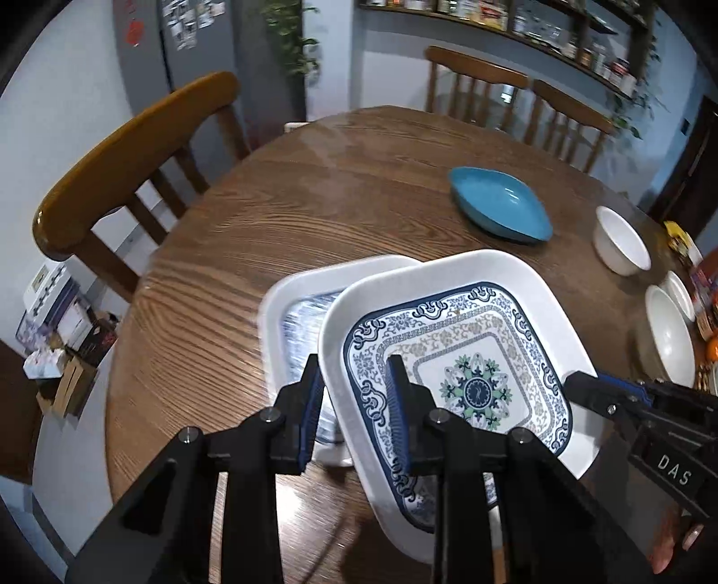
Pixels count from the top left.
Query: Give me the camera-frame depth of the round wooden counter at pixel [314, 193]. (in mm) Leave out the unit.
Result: 313
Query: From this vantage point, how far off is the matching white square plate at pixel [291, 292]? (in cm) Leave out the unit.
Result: 21.6
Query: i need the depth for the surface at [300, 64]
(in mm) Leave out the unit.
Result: 890
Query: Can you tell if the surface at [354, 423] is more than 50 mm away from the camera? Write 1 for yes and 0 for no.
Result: 1
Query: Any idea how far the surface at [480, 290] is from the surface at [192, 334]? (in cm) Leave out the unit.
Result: 22.7
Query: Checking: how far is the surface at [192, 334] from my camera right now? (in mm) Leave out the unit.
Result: 206
